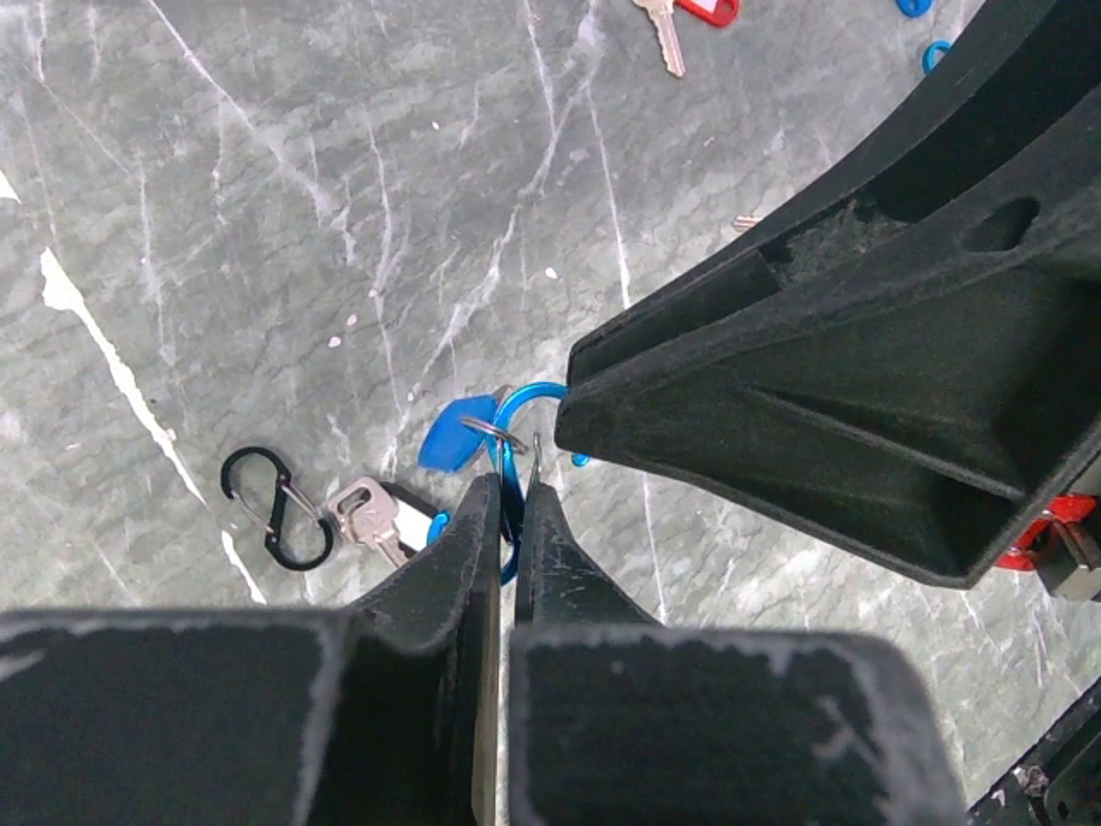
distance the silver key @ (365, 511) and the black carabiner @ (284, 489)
Approximately 3.0cm
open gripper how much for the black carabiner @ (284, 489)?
Approximately 2.0cm
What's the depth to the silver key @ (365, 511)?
Approximately 25.6cm
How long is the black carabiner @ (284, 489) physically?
Approximately 5.1cm
